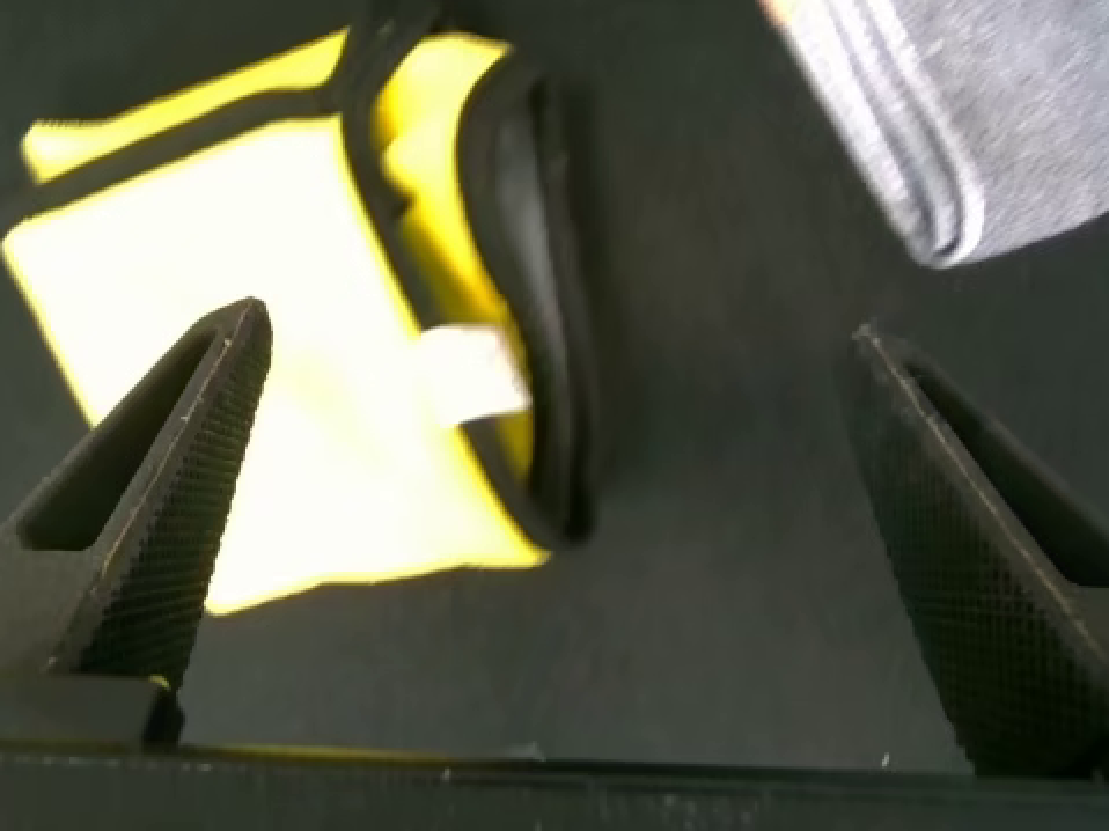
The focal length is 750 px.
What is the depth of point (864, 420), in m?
0.110
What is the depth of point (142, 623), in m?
0.077
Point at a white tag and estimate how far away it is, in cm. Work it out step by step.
Pixel: (466, 359)
Edge pixels: (460, 324), (483, 416)
Size in pixels = sqrt((483 - 460)**2 + (416 - 324)**2) = 95 px
Physical size ~ 2.5 cm
Depth = focal length * physical size / size in pixels = 750 * 2.5 / 95 = 19.7 cm
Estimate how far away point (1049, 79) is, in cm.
21.4
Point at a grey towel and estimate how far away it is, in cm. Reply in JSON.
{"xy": [1022, 105], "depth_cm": 21.6}
